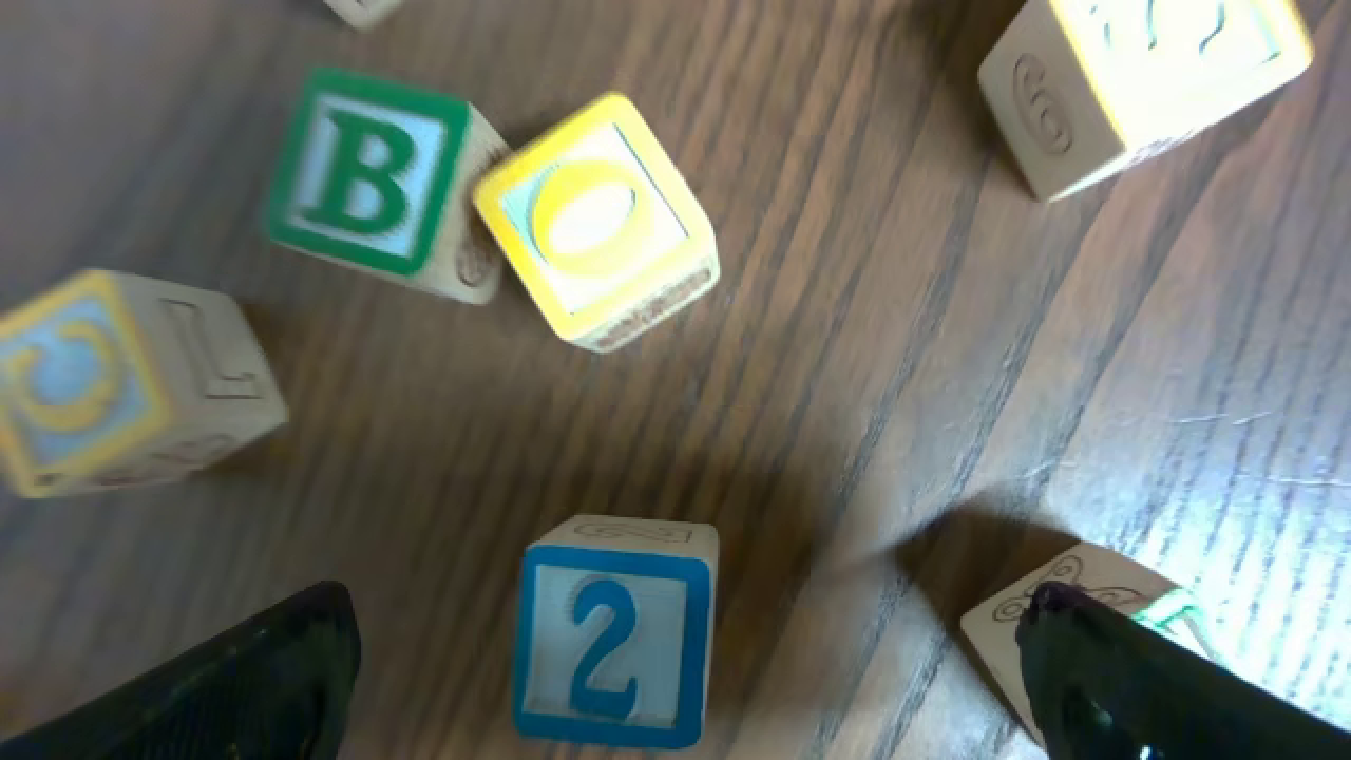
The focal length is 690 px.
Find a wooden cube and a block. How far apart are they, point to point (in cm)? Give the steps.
Wooden cube: pixel (1113, 74), depth ~ 10.1 cm
Block: pixel (617, 573), depth ~ 10.4 cm
Gap in the image plane ~ 10.5 cm
Depth gap = 10.4 - 10.1 = 0.3 cm
Total distance = sqrt(gap in the image plane**2 + depth gap**2) = sqrt(10.5**2 + 0.3**2) = 10.5 cm
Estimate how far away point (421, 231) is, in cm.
10.9
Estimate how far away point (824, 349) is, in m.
0.13
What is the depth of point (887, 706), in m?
0.13
